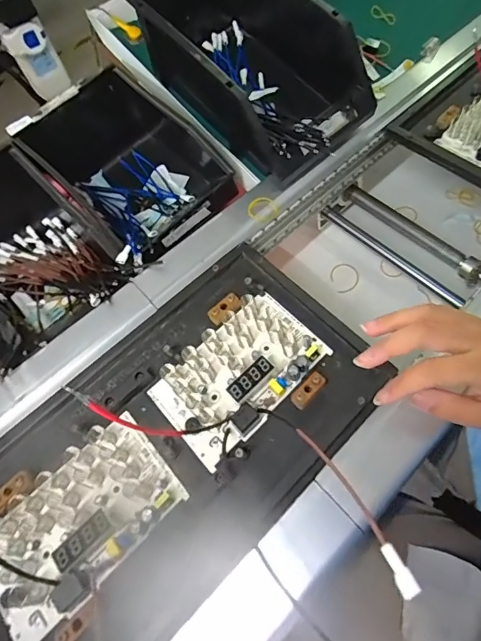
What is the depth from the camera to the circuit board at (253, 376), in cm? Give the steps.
Edges: (184, 439), (303, 323)
Actual size across the view ≈ 14.1 cm
Apparent size = √((303 - 184)² + (439 - 323)²) = 166 px
Focal length ≈ 440 px
Distance = focal length × actual size / apparent size = 440 × 14.1 / 166 = 37.4 cm
